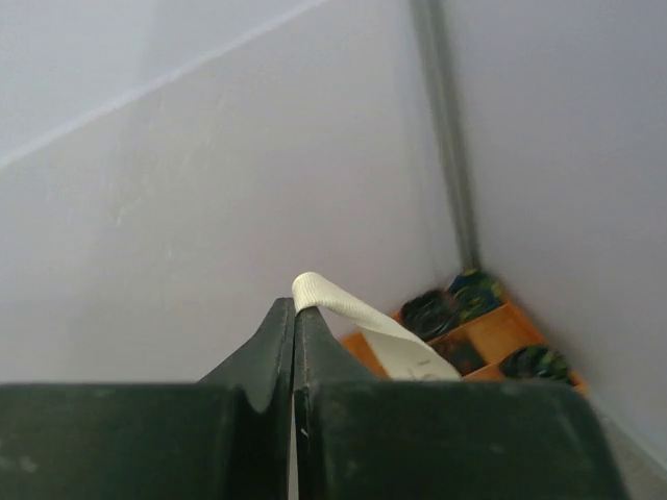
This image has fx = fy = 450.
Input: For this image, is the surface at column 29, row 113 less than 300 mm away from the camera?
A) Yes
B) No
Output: B)
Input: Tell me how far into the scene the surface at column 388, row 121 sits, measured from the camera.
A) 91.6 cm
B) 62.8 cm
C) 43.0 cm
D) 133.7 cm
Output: B)
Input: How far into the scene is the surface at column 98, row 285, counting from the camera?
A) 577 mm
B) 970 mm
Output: A)
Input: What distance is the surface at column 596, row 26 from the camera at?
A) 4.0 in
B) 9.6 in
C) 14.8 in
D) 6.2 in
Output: C)
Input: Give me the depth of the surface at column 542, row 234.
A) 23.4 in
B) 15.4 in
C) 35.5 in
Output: A)
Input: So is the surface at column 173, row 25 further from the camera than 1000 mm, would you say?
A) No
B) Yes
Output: A)
